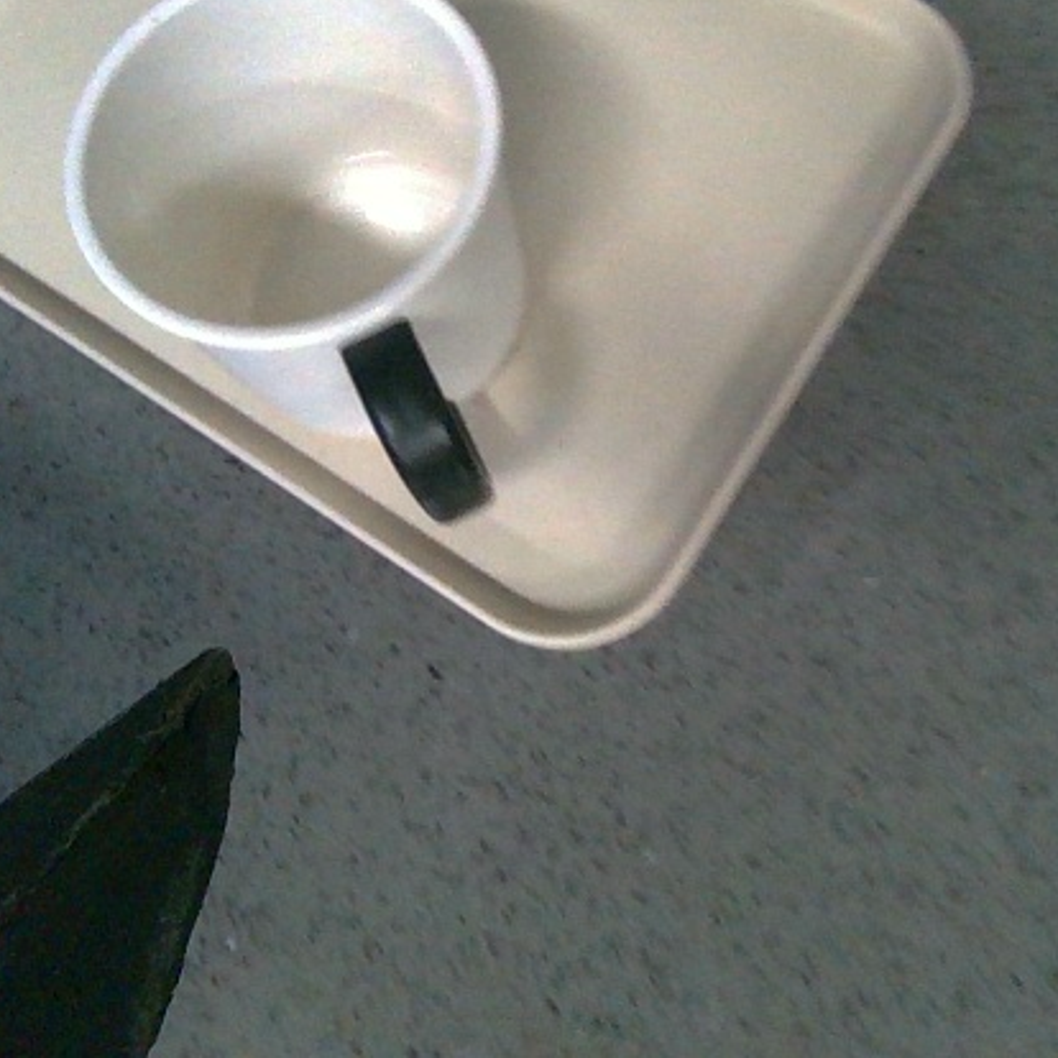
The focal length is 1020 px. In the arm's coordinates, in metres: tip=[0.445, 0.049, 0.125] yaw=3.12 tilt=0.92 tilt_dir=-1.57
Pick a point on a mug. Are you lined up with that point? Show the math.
Mug: at (284, 187)
Where the gripper would land, going straight down: (619, 801)
Gap right in the image ≈ -0.098 m
Gap up in the image ≈ 0.166 m
Image right, in the arm's axes = (cos(yaw), sin(yaw)) = (cos(3.12), sin(3.12)) = (-1.000, 0.022)
Image up, in the arm's axes = (-sin(yaw), cos(yaw)) = (-0.022, -1.000)
Move = gap right × image right + gap up × image up = -0.098 × (-1.000, 0.022) + 0.166 × (-0.022, -1.000) = (0.094, -0.168) m
Goal = tip + move = (0.445, 0.049) + (0.094, -0.168) = (0.539, -0.119) m
Length of the move = √(0.094² + (-0.168)²) = 0.193 m
Lined up (within 0.02 m)? 0.193 ≥ 0.02, so no
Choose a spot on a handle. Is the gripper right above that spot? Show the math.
Handle: at (420, 430)
Where the gripper would land, going straight down: (619, 801)
Gap right in the image ≈ -0.043 m
Gap up in the image ≈ 0.067 m
Image right, in the arm's axes = (cos(yaw), sin(yaw)) = (cos(3.12), sin(3.12)) = (-1.000, 0.022)
Image up, in the arm's axes = (-sin(yaw), cos(yaw)) = (-0.022, -1.000)
Move = gap right × image right + gap up × image up = -0.043 × (-1.000, 0.022) + 0.067 × (-0.022, -1.000) = (0.042, -0.068) m
Goal = tip + move = (0.445, 0.049) + (0.042, -0.068) = (0.487, -0.019) m
Length of the move = √(0.042² + (-0.068)²) = 0.080 m
Lined up (within 0.02 m)? 0.080 ≥ 0.02, so no
